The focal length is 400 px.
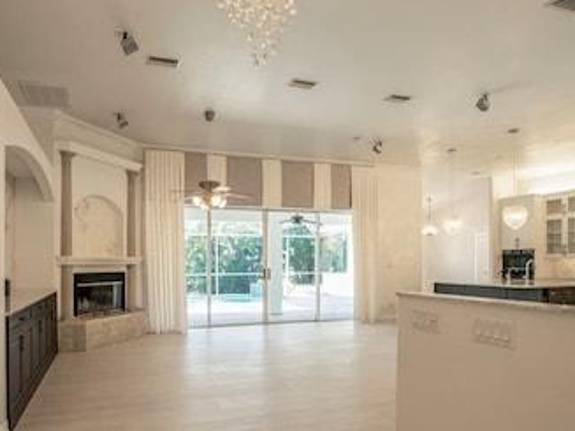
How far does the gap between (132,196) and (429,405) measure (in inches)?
233

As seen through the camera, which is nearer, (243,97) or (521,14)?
(521,14)

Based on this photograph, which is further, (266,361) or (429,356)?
(266,361)

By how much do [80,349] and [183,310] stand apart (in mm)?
2152

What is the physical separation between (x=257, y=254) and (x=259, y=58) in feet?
20.9

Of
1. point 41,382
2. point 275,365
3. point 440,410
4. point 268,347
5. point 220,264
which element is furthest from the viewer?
point 220,264

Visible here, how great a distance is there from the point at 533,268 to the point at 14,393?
31.1ft

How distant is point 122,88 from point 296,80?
202 cm

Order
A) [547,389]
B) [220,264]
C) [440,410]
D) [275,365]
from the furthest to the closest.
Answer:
[220,264]
[275,365]
[440,410]
[547,389]

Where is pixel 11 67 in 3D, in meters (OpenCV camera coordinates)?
(-2.89, -1.51, 3.90)

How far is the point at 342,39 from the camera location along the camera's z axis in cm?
397

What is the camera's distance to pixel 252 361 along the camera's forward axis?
5.15 metres

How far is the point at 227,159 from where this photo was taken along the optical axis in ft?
26.0

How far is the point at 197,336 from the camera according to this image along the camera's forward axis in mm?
6696

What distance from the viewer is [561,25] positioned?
4.00m

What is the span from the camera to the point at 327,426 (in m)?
3.15

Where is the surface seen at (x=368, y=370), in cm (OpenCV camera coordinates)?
(92, 192, 490)

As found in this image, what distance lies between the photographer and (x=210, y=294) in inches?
309

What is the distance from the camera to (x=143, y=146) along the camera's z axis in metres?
7.12

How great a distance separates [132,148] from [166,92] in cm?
255

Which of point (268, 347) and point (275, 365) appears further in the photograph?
point (268, 347)

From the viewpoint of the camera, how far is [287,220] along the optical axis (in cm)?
900

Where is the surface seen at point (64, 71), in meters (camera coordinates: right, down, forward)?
(-2.40, -1.51, 4.08)
